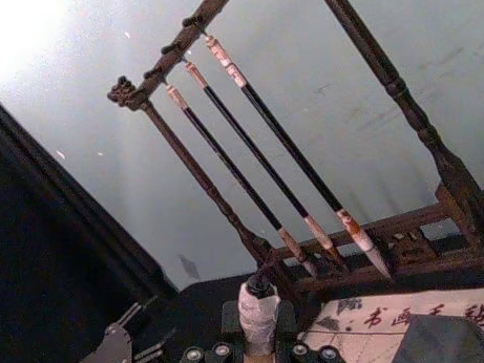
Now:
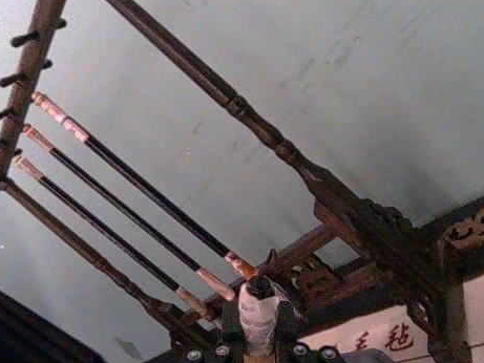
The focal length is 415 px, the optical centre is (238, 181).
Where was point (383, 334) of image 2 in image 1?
[460, 309]
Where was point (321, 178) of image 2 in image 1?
[452, 165]
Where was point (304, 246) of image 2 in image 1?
[416, 218]
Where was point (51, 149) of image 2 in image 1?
[205, 86]
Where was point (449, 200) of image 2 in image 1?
out of view
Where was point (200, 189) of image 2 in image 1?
[306, 144]
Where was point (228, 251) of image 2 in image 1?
[341, 207]
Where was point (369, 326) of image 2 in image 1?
[446, 300]
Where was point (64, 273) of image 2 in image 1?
[151, 189]
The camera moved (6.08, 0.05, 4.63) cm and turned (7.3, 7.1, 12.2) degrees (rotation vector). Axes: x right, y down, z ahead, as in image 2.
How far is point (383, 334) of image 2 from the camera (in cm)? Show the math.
Same point in image 1: (460, 309)
Lens distortion: small
With the camera's turn undone = (460, 309) rotated by (-7.3, -7.1, -12.2) degrees = (432, 315)
Parallax in x = 432 − 383 = 49 px
Pixels from centre = 432 − 238 = 194 px
Depth = (focal length × move right − pixels from centre × move ahead) ÷ parallax = (415 × 6.08 − 194 × 4.63) ÷ 49 = (2523.2 − 898.22) ÷ 49 = 1624.98 ÷ 49 = 33.2 cm
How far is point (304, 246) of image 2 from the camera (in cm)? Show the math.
Same point in image 1: (416, 218)
Lens distortion: small
With the camera's turn undone = (416, 218) rotated by (-7.3, -7.1, -12.2) degrees = (369, 237)
Parallax in x = 369 − 304 = 65 px
Pixels from centre = 369 − 238 = 131 px
Depth = (focal length × move right − pixels from centre × move ahead) ÷ parallax = (415 × 6.08 − 131 × 4.63) ÷ 65 = (2523.2 − 606.53) ÷ 65 = 1916.67 ÷ 65 = 29.5 cm
